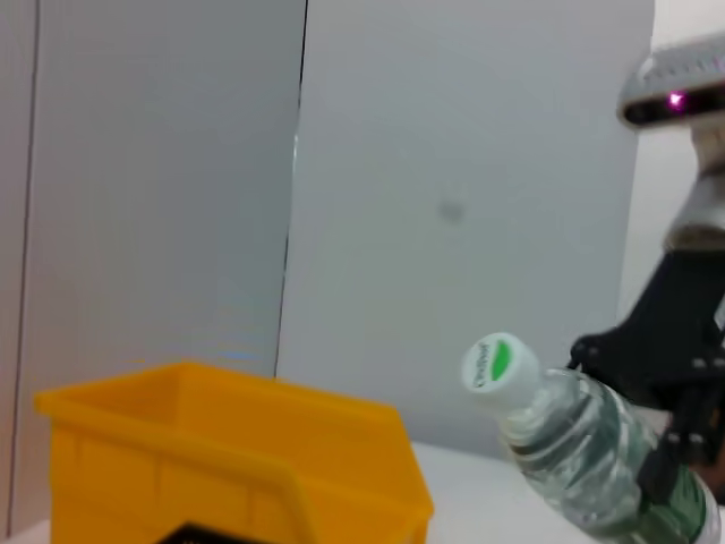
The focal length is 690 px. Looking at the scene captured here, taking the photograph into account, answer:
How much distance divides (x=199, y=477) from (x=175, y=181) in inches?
12.87

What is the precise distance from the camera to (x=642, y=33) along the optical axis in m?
0.774

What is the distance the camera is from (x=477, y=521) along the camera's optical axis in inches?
23.20

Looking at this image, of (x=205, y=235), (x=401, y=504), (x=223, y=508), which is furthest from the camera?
(x=205, y=235)

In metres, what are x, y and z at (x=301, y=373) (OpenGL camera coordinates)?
(-0.068, -0.125, -0.877)

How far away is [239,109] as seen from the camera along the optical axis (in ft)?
2.360

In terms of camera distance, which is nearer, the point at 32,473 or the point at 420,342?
the point at 32,473

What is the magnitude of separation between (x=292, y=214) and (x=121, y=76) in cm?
34.4

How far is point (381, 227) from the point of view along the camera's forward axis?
84.5 centimetres

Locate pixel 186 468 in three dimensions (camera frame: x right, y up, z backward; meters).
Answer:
(-0.092, -0.106, -0.380)

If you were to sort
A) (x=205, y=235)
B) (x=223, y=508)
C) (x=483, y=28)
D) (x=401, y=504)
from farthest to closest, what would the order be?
(x=483, y=28) → (x=205, y=235) → (x=401, y=504) → (x=223, y=508)

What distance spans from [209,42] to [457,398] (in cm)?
49.0

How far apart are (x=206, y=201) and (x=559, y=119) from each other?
41.1cm

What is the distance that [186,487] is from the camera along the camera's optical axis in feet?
1.252

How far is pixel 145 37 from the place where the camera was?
567 mm

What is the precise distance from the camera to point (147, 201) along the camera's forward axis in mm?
593

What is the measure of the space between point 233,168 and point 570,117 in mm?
386

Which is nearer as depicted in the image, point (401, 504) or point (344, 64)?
point (401, 504)

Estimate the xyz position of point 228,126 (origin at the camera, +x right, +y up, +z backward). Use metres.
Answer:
(-0.129, 0.152, -0.704)

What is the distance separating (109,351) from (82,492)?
0.175m

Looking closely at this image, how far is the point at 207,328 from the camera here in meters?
0.712

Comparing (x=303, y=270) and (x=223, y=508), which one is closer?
(x=223, y=508)

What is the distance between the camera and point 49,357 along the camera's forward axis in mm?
508
